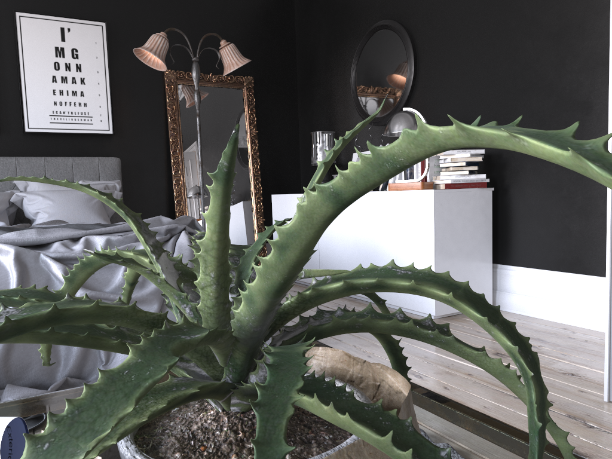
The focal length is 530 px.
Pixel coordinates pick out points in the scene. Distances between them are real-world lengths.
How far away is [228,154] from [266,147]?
5905mm

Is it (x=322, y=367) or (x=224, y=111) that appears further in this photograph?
(x=224, y=111)

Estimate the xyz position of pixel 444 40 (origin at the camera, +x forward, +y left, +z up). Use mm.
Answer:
(4151, -1088, 1560)

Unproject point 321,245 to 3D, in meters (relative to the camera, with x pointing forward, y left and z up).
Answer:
(4.74, -0.14, -0.05)

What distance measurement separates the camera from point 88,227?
325cm

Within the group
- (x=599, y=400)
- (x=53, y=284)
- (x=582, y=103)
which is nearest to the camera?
(x=599, y=400)

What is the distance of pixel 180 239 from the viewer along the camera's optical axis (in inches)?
116

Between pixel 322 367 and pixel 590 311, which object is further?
pixel 590 311

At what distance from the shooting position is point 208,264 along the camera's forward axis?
30 centimetres

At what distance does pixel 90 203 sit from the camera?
4.50 meters

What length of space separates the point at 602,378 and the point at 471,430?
2.09 m

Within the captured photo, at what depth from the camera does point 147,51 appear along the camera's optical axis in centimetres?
478

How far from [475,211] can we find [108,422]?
3.69m

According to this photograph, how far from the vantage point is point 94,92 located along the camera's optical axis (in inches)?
199

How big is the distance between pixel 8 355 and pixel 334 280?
2.45 m

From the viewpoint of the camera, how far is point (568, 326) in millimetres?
3335

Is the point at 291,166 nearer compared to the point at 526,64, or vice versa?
the point at 526,64

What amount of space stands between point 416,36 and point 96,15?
3041 millimetres

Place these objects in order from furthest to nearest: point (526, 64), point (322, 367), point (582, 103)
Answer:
point (526, 64), point (582, 103), point (322, 367)

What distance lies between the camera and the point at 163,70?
4814mm

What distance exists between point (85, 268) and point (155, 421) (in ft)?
0.52

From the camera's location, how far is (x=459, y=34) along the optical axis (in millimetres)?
4020

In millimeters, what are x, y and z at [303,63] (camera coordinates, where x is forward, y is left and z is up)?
(6037, 24, 2010)
